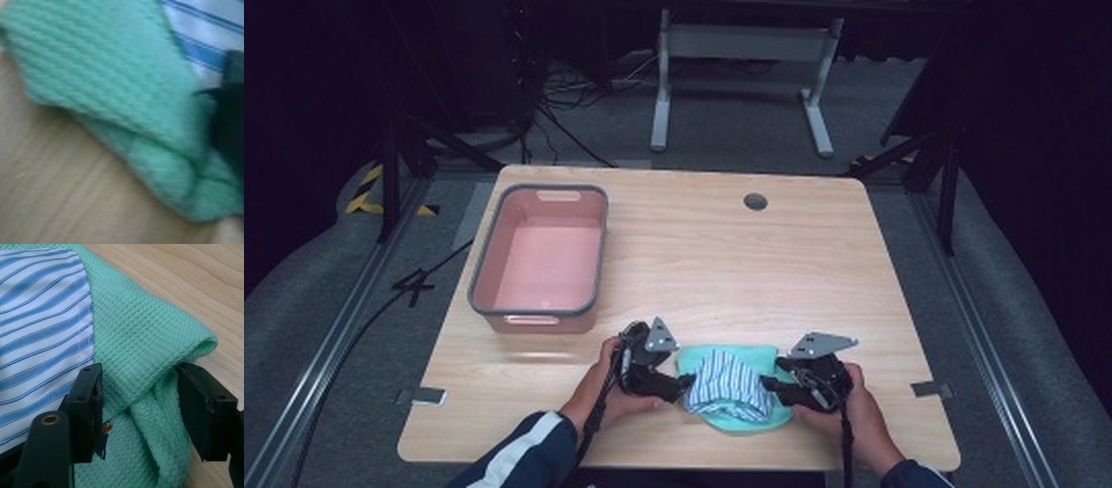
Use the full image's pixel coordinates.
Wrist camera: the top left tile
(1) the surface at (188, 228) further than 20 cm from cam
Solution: No
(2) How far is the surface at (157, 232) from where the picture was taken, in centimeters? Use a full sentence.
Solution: Looking through the camera, the surface at (157, 232) is about 10.3 cm away.
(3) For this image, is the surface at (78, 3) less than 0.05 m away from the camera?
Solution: No
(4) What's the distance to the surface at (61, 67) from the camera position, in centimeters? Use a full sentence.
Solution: From where the picture was taken, the surface at (61, 67) is about 9.1 cm away.
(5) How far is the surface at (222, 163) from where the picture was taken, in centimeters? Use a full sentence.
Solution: Along the camera's viewing axis, the surface at (222, 163) is 9.3 cm out.
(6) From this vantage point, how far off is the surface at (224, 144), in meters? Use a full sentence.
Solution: The surface at (224, 144) sits 0.092 m from the camera.
